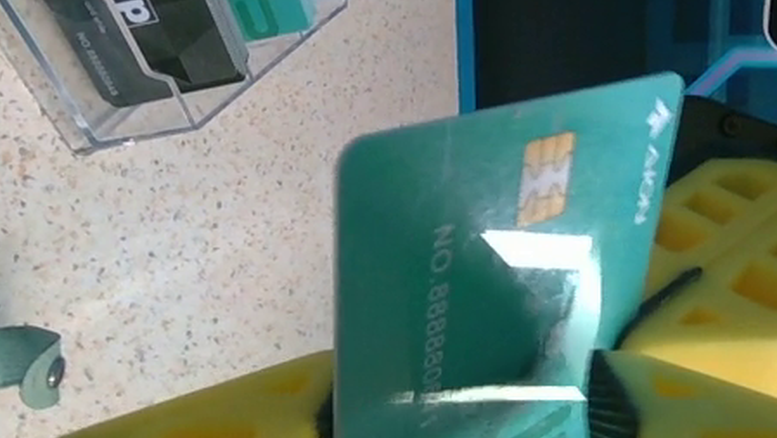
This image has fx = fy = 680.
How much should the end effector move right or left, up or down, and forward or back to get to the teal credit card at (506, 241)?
The fingertips will meet the teal credit card at (506, 241) after a gripper-frame move of 3 millimetres to the right, 25 millimetres up and 2 millimetres back.
